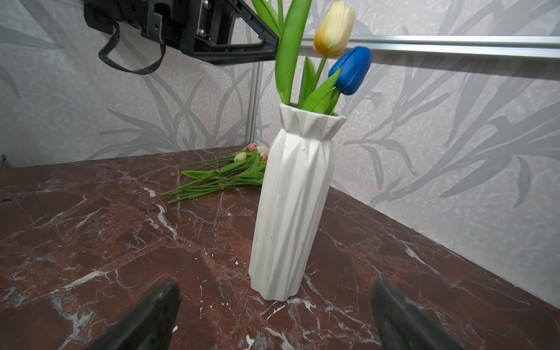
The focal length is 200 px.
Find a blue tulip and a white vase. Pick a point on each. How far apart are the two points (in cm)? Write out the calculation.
Blue tulip: pixel (354, 62), depth ≈ 18.7 cm
White vase: pixel (300, 163), depth ≈ 19.8 cm
Offset in the image plane ≈ 10.2 cm
Depth offset = 19.8 − 18.7 = 1.1 cm
Straight-line distance = √(offset in the image plane² + depth offset²) = √(10.2² + 1.1²) = 10.3 cm
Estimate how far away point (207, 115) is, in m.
0.787
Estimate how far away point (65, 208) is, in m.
0.362
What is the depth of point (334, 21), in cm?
17.7
